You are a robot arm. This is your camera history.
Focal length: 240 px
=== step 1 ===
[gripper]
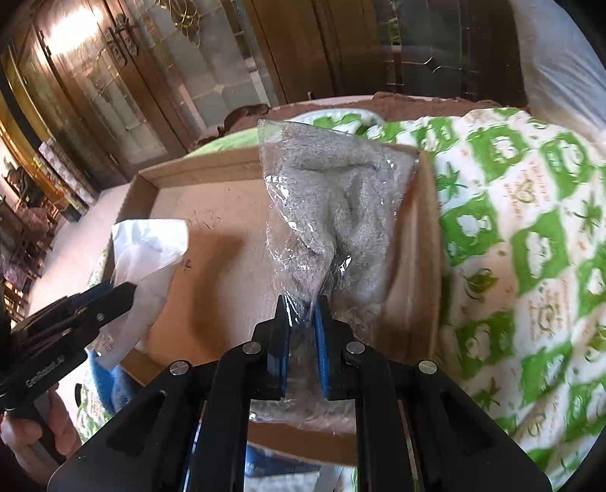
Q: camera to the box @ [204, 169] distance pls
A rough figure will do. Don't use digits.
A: Twenty-one centimetres
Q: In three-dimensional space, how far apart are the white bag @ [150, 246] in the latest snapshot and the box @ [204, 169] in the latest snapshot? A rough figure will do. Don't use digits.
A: Nine centimetres
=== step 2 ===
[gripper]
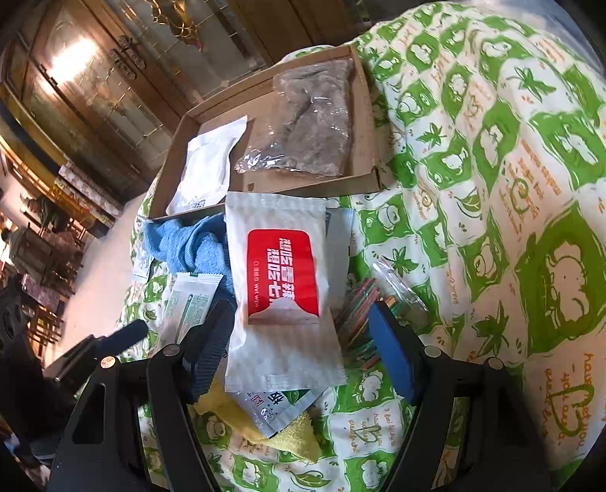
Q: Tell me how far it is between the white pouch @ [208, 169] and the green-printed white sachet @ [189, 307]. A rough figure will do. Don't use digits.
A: Eighteen centimetres
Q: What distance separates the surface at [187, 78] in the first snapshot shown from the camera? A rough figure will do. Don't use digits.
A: Seventy-five centimetres
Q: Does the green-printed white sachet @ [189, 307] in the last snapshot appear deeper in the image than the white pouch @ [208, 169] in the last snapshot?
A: No
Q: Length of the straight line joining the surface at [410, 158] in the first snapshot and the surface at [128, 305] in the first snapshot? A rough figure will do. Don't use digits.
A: Twenty-one centimetres
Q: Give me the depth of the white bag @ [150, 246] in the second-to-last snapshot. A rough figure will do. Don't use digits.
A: Seventeen centimetres
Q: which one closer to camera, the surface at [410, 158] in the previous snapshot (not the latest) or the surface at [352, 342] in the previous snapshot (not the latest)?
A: The surface at [352, 342] in the previous snapshot (not the latest)
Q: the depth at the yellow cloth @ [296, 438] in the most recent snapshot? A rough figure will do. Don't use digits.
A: Eleven centimetres
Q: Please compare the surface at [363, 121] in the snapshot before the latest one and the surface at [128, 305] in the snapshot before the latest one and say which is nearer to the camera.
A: The surface at [128, 305] in the snapshot before the latest one
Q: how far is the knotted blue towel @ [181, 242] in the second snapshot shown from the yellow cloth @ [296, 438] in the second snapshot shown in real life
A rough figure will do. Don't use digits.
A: Nineteen centimetres
